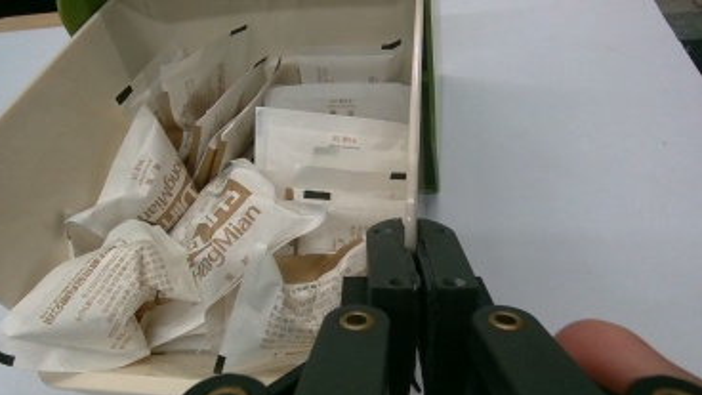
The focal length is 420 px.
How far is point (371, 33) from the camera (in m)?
0.183
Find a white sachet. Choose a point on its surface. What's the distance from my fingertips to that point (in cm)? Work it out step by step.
Where the fingertips would meet: at (405, 260), depth ≈ 11.2 cm
White sachet: at (69, 329), depth ≈ 13.1 cm
Ahead = object depth − fingertip depth = 13.1 − 11.2 = 1.9 cm
Right of the fingertips ≈ -10.6 cm
Down from the fingertips ≈ 2.3 cm
Total distance = √(ahead² + right² + down²) = √(1.9² + (-10.6)² + 2.3²) = 11.0 cm
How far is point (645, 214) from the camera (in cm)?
20.6
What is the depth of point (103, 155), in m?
0.164
